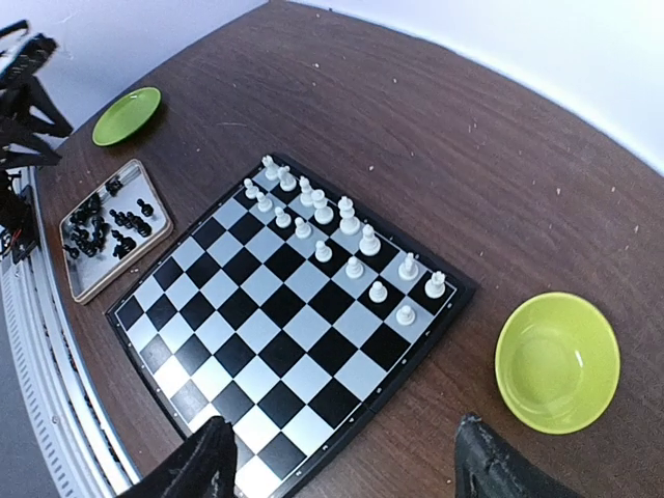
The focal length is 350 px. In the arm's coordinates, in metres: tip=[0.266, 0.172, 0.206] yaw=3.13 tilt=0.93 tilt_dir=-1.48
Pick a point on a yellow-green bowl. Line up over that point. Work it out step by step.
Yellow-green bowl: at (556, 350)
Where the gripper would land: (377, 429)
Offset right in the image ≈ 0.165 m
Offset up in the image ≈ 0.050 m
Image right, in the arm's axes = (cos(yaw), sin(yaw)) = (cos(3.13), sin(3.13)) = (-1.000, 0.012)
Image up, in the arm's axes = (-sin(yaw), cos(yaw)) = (-0.012, -1.000)
Move = offset right × image right + offset up × image up = 0.165 × (-1.000, 0.012) + 0.050 × (-0.012, -1.000) = (-0.166, -0.048) m
New position = tip + move = (0.266, 0.172) + (-0.166, -0.048) = (0.100, 0.124) m
Distance to move = √((-0.166)² + (-0.048)²) = 0.173 m
Lined up to begin with (within 0.02 m)? 0.173 ≥ 0.02, so no
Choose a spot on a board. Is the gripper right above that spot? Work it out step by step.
Board: at (252, 332)
Where the gripper would land: (377, 429)
Offset right in the image ≈ -0.108 m
Offset up in the image ≈ 0.088 m
Image right, in the arm's axes = (cos(yaw), sin(yaw)) = (cos(3.13), sin(3.13)) = (-1.000, 0.012)
Image up, in the arm's axes = (-sin(yaw), cos(yaw)) = (-0.012, -1.000)
Move = offset right × image right + offset up × image up = -0.108 × (-1.000, 0.012) + 0.088 × (-0.012, -1.000) = (0.107, -0.089) m
New position = tip + move = (0.266, 0.172) + (0.107, -0.089) = (0.373, 0.083) m
Distance to move = √(0.107² + (-0.089)²) = 0.139 m
Lined up (within 0.02 m)? 0.139 ≥ 0.02, so no
